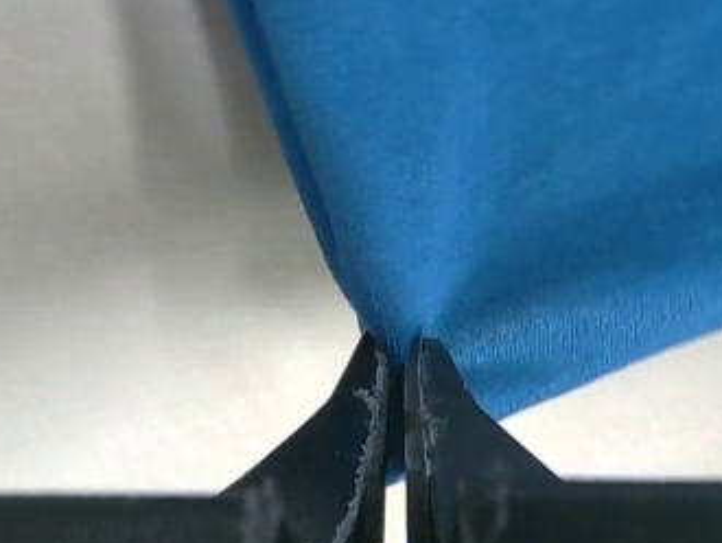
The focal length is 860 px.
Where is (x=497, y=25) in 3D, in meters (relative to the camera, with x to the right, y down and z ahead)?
(0.028, -0.049, 0.170)

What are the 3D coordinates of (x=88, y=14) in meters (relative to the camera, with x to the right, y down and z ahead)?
(-0.044, -0.042, 0.142)

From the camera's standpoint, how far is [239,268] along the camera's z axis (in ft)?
0.574

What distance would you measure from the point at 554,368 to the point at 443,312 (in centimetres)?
2.8

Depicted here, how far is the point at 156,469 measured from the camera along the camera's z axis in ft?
0.615

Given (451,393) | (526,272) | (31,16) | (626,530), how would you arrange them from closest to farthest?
(626,530) → (451,393) → (31,16) → (526,272)

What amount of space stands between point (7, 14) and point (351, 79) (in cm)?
5.6

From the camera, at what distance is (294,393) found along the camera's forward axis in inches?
7.69

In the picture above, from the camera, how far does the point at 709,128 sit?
191 millimetres

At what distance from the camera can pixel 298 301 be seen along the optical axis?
0.185 m

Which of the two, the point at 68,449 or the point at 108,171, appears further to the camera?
the point at 68,449

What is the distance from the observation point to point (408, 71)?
0.525 ft

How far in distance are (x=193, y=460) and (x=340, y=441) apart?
0.104m

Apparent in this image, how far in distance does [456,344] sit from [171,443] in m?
0.067

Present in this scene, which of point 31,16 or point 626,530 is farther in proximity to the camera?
point 31,16

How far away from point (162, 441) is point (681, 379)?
161 millimetres

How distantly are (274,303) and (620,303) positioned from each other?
7.2 centimetres

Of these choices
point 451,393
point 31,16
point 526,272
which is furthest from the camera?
point 526,272

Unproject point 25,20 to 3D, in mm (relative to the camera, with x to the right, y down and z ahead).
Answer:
(-53, -40, 138)

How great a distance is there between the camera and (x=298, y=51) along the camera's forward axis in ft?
0.484

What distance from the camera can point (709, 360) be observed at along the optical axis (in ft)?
0.868

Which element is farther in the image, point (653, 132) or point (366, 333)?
point (653, 132)

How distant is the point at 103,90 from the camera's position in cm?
14.8
